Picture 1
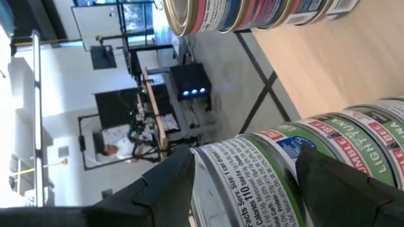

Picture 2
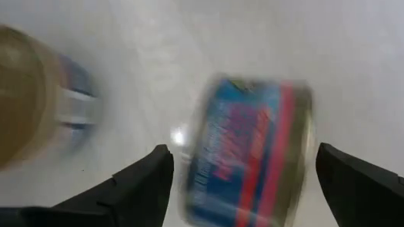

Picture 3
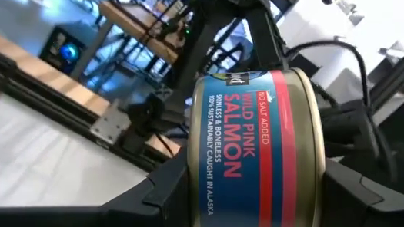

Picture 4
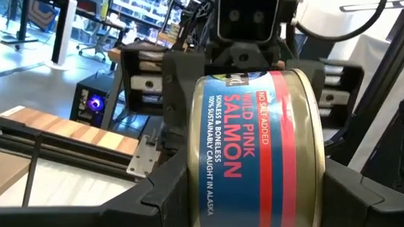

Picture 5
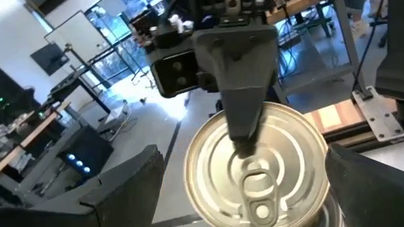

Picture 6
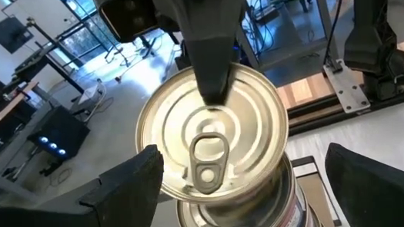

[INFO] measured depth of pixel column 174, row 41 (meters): 3.79
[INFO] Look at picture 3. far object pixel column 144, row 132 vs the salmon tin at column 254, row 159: pixel column 144, row 132
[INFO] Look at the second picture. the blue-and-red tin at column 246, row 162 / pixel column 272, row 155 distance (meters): 0.01
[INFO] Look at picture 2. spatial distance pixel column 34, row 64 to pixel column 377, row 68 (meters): 0.22
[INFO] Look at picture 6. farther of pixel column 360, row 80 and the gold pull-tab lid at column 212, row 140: pixel column 360, row 80
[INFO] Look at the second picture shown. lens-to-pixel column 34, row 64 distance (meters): 0.15
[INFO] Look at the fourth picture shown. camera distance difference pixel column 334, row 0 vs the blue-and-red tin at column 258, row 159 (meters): 3.34
